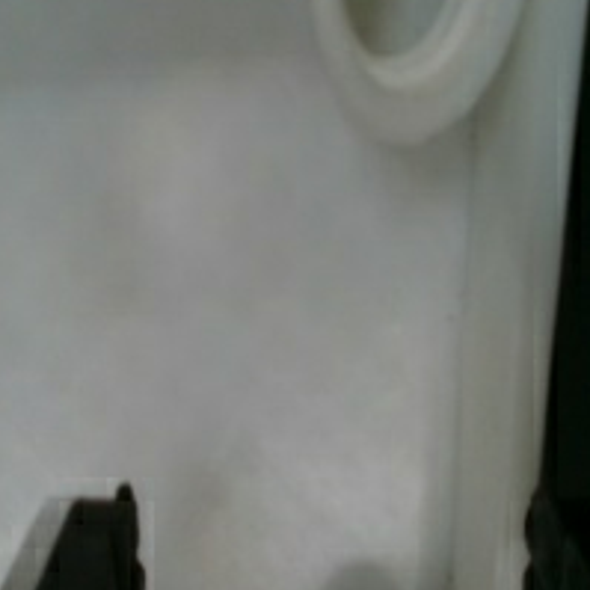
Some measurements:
Seen from the camera, point column 333, row 259 lies at a depth of 0.10 m.
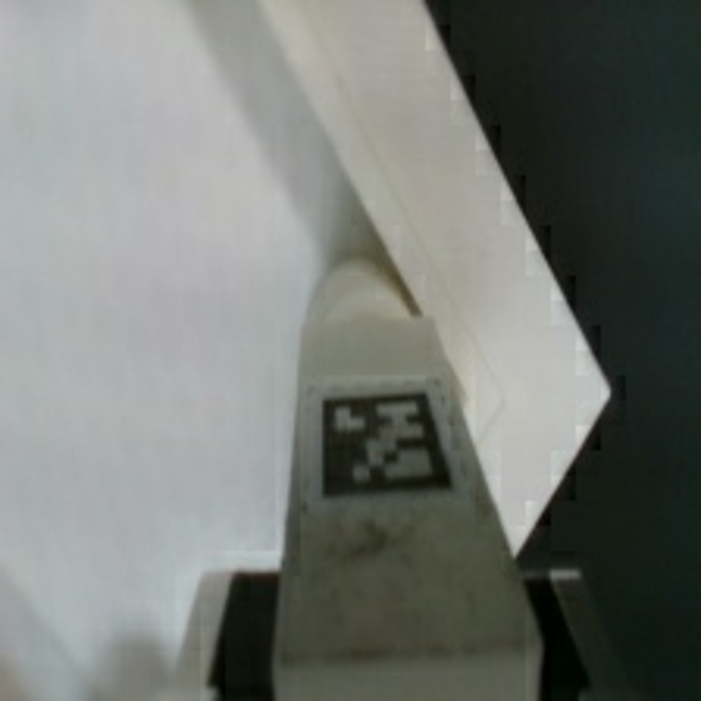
Seen from the camera, point column 54, row 117 lies at a depth of 0.13 m.
